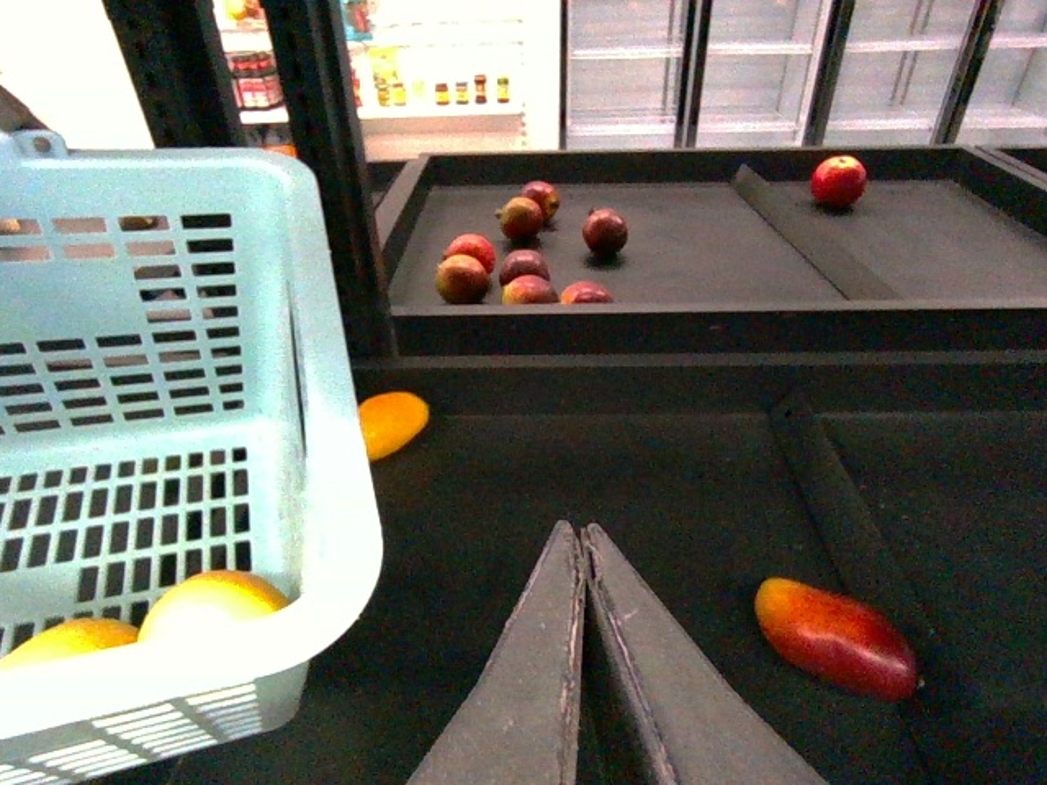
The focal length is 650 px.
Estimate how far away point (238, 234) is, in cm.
35.7
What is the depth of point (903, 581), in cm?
53.1
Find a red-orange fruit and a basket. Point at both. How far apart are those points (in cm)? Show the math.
Red-orange fruit: pixel (835, 640), depth ≈ 48.3 cm
Basket: pixel (166, 411), depth ≈ 42.2 cm
Gap across the image ≈ 49.7 cm
Depth gap = 48.3 − 42.2 = 6.1 cm
Total distance = √(gap across the image² + depth gap²) = √(49.7² + 6.1²) = 50.1 cm
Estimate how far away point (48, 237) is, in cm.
33.0
